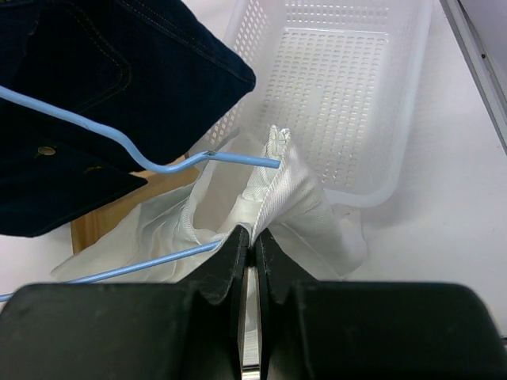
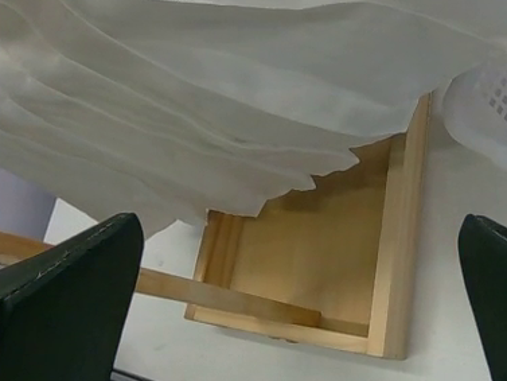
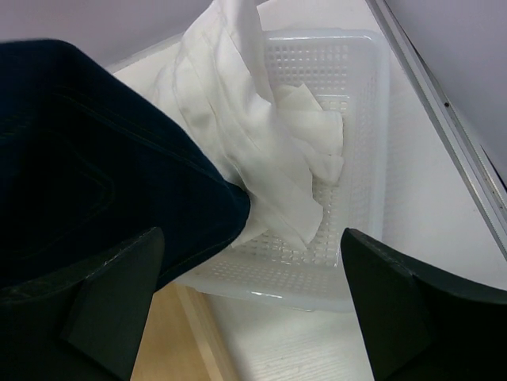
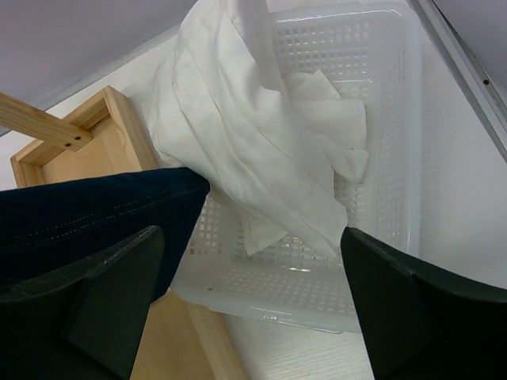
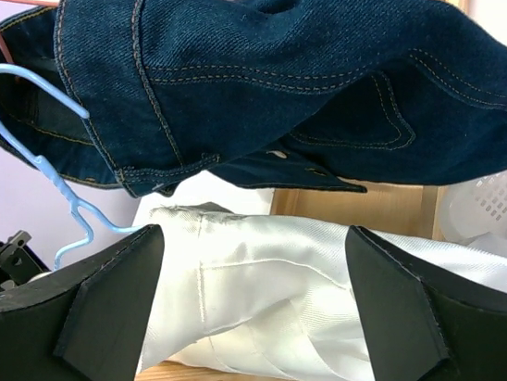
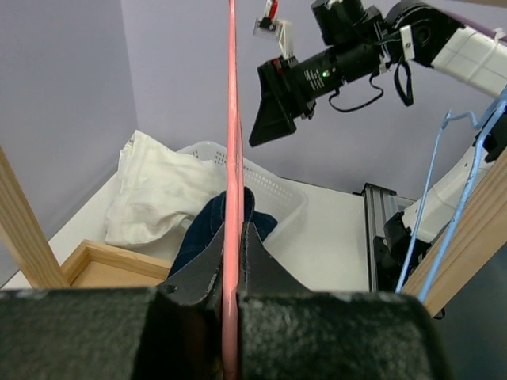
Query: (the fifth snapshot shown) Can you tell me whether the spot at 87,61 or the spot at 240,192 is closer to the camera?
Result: the spot at 87,61
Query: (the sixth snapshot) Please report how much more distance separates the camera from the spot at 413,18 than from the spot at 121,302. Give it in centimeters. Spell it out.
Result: thirty-three centimetres
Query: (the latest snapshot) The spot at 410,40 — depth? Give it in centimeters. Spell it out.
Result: thirty-seven centimetres
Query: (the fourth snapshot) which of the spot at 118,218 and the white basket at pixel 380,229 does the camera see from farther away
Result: the white basket at pixel 380,229
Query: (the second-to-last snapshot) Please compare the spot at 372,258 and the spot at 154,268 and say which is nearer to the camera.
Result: the spot at 372,258
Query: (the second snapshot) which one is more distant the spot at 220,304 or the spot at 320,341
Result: the spot at 320,341
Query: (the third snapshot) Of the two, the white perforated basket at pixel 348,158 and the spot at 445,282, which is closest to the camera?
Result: the spot at 445,282
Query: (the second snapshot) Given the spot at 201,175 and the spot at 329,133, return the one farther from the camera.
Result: the spot at 201,175
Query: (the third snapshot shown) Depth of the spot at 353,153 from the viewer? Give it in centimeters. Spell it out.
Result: forty-five centimetres
